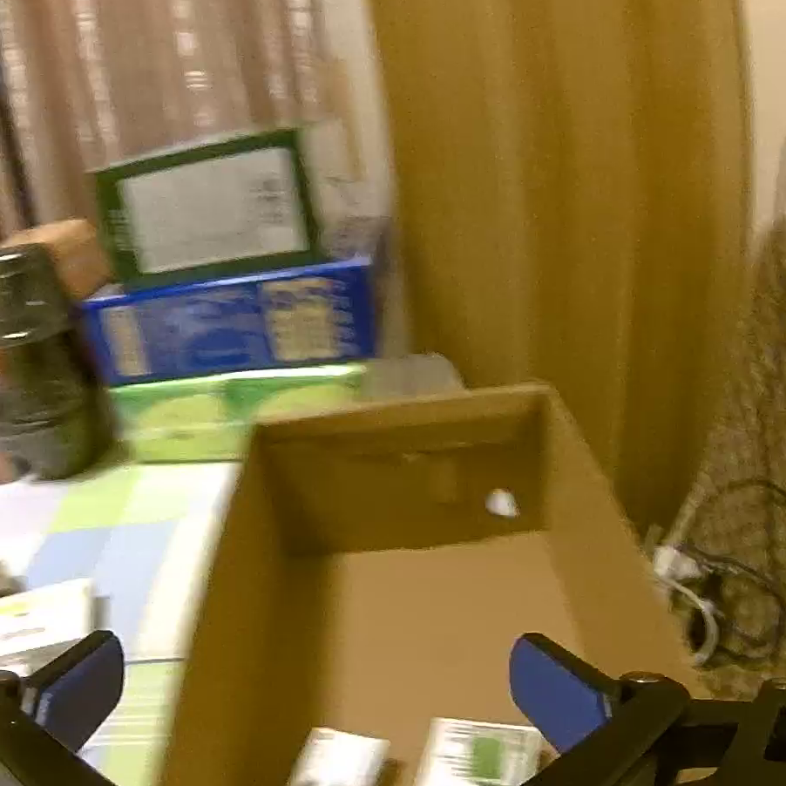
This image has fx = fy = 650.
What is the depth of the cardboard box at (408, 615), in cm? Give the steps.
Actual span ~ 22.5 cm
Edge pixels: (380, 404), (425, 743)
Span in the image = sqrt((425 - 380)**2 + (743 - 404)**2) = 342 px
Distance from the camera = focal length * actual span / span in the image = 650 * 22.5 / 342 = 42.8 cm
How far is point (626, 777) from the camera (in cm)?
6.5
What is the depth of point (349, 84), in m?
0.900
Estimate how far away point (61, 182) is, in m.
1.420
